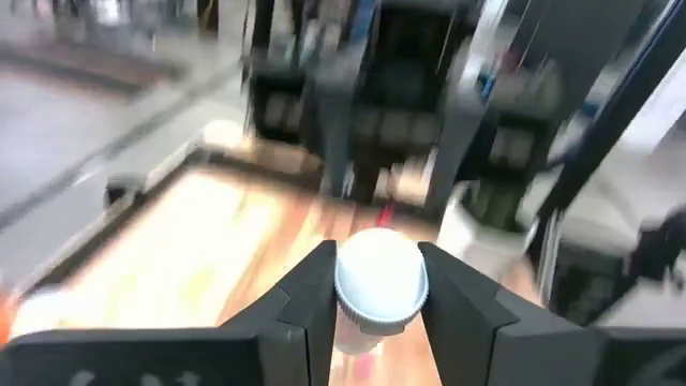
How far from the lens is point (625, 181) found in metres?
3.060

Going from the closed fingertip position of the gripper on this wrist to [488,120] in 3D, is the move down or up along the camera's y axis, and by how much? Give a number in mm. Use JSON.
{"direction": "up", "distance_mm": 60}

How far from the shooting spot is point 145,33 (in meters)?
3.822

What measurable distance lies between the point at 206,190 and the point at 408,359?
474mm

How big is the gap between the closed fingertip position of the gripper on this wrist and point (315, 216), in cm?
57.4

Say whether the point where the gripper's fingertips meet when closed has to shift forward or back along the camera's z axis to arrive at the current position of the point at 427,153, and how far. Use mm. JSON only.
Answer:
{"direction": "forward", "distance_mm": 115}

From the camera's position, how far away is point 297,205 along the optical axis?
693 millimetres

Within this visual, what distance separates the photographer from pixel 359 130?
213 millimetres

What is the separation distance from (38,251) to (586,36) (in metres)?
4.456

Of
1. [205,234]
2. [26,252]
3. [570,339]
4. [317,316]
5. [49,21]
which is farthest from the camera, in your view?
[49,21]

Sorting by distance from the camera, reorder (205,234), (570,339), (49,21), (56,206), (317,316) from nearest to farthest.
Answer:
1. (570,339)
2. (317,316)
3. (205,234)
4. (56,206)
5. (49,21)

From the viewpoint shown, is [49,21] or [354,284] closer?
[354,284]

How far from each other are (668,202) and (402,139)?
12.510ft

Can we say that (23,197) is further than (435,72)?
Yes

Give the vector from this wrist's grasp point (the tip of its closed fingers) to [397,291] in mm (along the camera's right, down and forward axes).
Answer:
(2, 4, -26)

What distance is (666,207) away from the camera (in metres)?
2.813

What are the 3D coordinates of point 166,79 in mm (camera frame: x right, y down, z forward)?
(-1576, -1021, 3027)

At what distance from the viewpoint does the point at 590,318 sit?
2.488ft

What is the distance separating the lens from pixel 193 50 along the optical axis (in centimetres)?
373.9

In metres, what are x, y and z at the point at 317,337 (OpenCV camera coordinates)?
(-0.006, 0.030, 0.074)

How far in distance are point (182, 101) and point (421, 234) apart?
2668 millimetres

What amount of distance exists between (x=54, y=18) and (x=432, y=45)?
5002 millimetres

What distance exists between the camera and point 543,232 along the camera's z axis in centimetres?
65.8

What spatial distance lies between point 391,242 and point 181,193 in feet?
2.142

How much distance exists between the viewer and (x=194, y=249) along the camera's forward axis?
557 millimetres

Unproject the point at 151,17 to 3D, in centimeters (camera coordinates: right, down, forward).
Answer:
(-226.9, -208.3, 400.9)

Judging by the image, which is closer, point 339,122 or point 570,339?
point 570,339
